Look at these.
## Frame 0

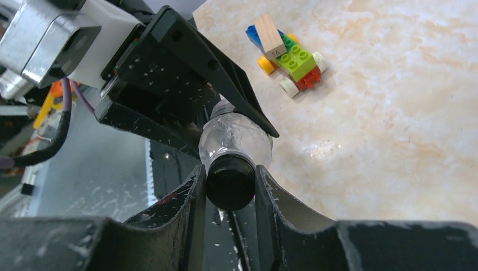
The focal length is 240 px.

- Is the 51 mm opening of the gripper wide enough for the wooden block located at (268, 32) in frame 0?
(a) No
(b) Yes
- b
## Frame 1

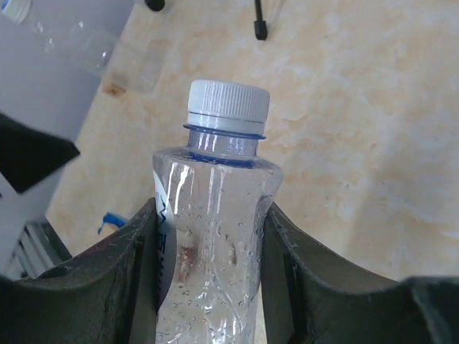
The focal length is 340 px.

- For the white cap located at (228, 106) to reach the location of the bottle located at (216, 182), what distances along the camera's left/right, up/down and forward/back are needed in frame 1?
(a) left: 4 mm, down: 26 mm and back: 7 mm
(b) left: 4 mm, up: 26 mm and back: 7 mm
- a
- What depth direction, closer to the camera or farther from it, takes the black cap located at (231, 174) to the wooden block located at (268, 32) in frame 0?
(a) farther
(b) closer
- a
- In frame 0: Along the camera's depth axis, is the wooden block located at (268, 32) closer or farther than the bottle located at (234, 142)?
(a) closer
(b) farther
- b
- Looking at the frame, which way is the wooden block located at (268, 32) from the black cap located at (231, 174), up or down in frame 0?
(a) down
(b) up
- b
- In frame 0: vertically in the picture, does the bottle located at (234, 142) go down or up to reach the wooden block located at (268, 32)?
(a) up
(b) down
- a
